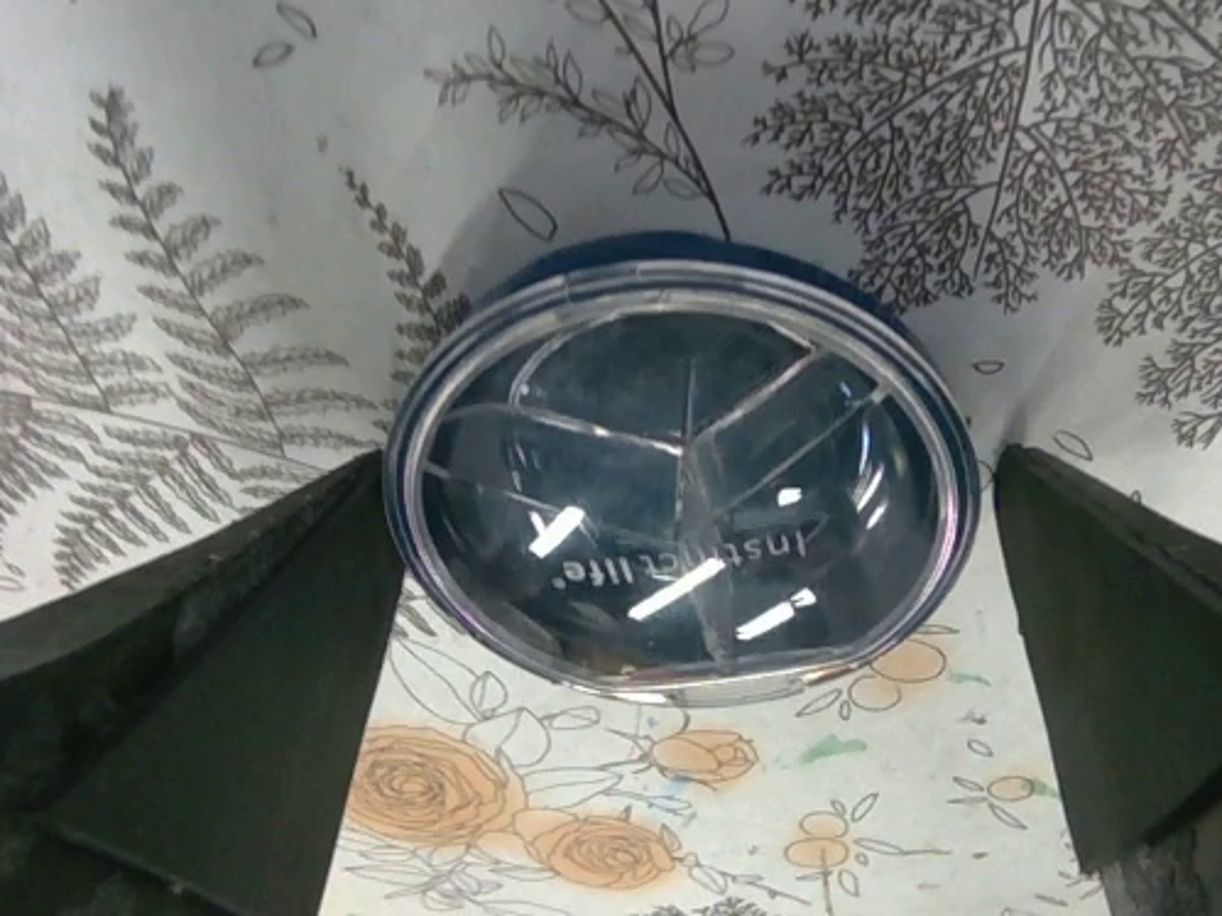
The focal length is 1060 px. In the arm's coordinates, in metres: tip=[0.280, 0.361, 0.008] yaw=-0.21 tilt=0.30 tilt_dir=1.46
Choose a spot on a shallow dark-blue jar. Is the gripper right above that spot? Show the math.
Shallow dark-blue jar: pixel (684, 478)
Where the gripper would land: (702, 470)
Gap right in the image ~ -0.002 m
Gap up in the image ~ 0.006 m
Image right, in the arm's axes = (cos(yaw), sin(yaw)) = (cos(-0.21), sin(-0.21)) = (0.978, -0.208)
Image up, in the arm's axes = (-sin(yaw), cos(yaw)) = (0.208, 0.978)
Move = gap right * image right + gap up * image up = -0.002 * (0.978, -0.208) + 0.006 * (0.208, 0.978) = (-0.001, 0.006) m
Target = tip + move = (0.280, 0.361) + (-0.001, 0.006) = (0.279, 0.367) m
Distance to move = sqrt((-0.001)**2 + 0.006**2) = 0.006 m
Lined up (within 0.02 m)? 0.006 < 0.02, so yes
